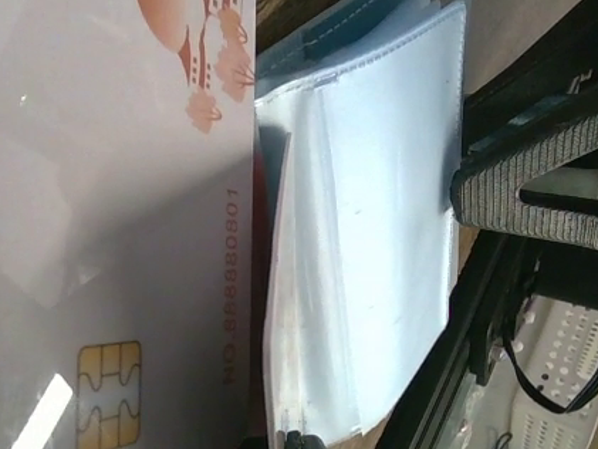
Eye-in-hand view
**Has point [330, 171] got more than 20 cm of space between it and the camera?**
No.

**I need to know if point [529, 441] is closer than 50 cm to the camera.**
No.

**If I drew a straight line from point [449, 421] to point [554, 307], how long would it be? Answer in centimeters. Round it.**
42 cm.

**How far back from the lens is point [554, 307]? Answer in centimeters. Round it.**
67 cm.

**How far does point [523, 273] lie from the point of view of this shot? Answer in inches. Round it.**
14 in.

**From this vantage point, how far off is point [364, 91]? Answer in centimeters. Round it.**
10 cm.

